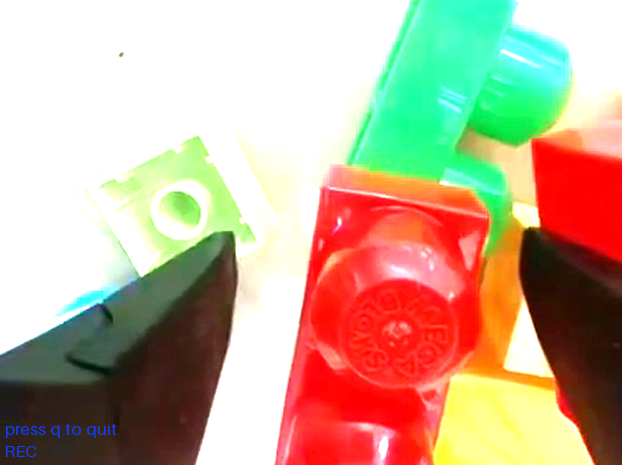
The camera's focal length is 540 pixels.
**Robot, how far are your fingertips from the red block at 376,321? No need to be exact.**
31 millimeters.

